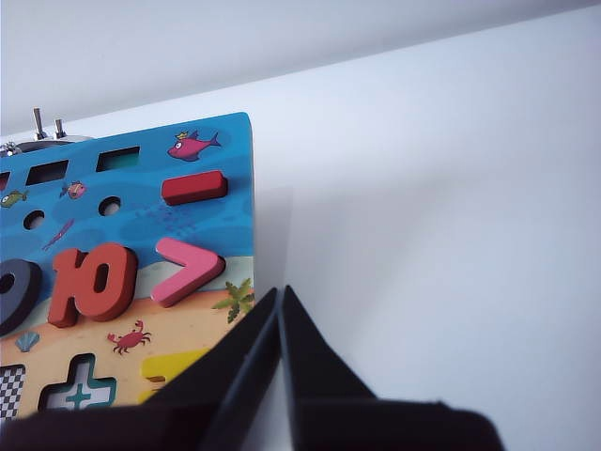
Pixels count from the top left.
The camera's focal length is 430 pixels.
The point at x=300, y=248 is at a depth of 286 mm.
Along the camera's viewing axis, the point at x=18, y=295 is 216 mm out.
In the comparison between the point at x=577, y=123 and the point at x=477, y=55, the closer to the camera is the point at x=577, y=123.
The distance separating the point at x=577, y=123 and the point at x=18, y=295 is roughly 404 mm.
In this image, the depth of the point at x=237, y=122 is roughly 273 mm.
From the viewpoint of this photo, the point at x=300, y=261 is 277 mm away.
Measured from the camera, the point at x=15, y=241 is 246 mm away.
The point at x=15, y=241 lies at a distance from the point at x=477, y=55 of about 479 mm.
